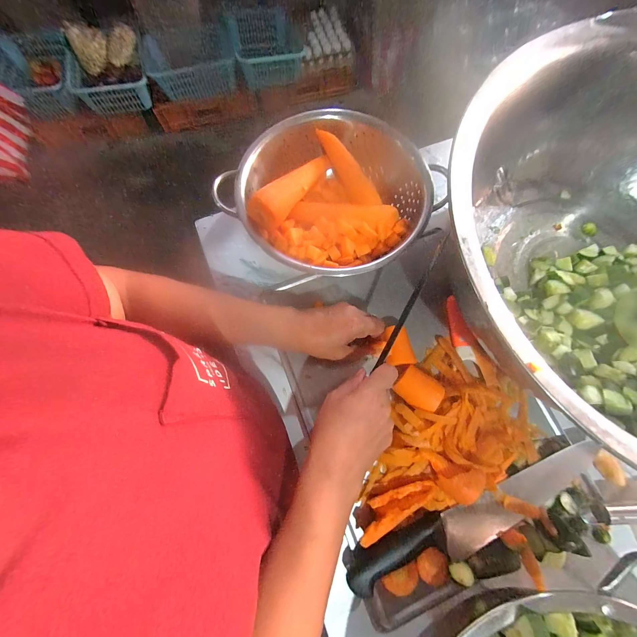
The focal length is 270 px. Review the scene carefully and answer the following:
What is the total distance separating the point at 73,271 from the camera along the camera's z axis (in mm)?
239

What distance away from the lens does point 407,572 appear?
0.324 metres

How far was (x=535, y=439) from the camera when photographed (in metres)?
0.366

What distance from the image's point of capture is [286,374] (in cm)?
39.4

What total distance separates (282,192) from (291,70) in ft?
4.655

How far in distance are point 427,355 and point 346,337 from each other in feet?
0.532

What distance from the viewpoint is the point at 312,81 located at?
4.704 ft

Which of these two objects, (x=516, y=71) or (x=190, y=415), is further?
(x=516, y=71)

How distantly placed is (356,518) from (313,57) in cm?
185.1

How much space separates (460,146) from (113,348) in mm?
363

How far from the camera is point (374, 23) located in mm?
1279

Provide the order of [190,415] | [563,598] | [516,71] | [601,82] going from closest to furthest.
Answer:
[190,415]
[563,598]
[516,71]
[601,82]

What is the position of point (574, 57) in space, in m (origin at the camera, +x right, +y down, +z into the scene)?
(0.327, -0.334, 0.343)

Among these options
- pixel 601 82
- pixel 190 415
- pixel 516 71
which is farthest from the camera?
pixel 601 82

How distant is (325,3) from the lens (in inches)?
46.15

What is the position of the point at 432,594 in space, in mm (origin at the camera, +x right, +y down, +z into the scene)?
(137, 332, 324)

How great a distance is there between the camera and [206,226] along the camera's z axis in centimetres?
45.5

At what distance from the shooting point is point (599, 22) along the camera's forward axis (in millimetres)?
335

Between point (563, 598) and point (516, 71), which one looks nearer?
point (563, 598)

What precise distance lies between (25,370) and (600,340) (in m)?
0.571

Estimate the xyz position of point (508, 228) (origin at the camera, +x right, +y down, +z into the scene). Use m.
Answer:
(0.325, -0.154, 0.458)

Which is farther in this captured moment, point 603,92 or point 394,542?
point 603,92

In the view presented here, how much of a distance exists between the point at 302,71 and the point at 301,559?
5.966 feet
